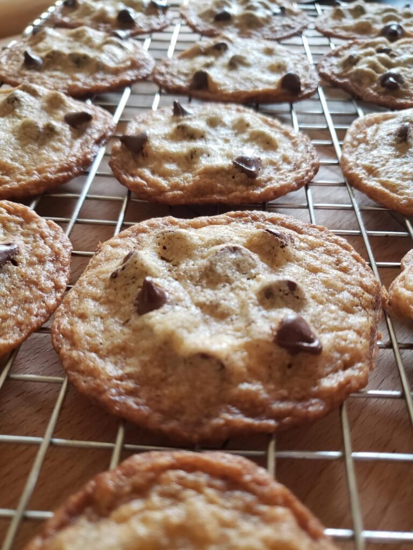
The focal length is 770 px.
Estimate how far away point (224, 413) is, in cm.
16.2
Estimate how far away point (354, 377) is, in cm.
16.9
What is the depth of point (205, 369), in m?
0.166
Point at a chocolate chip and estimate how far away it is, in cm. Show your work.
Position in the image: (297, 336)
Endpoints: (279, 323), (320, 352)
Apparent size = √((320 - 279)² + (352 - 323)²) = 50 px
Actual size ≈ 1.1 cm
Distance = focal length × actual size / apparent size = 770 × 1.1 / 50 = 16.9 cm
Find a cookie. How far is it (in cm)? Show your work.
Position in the image: (221, 324)
Endpoints: (51, 333), (377, 315)
Apparent size = √((377 - 51)² + (333 - 315)²) = 326 px
Actual size ≈ 7.4 cm
Distance = focal length × actual size / apparent size = 770 × 7.4 / 326 = 17.5 cm
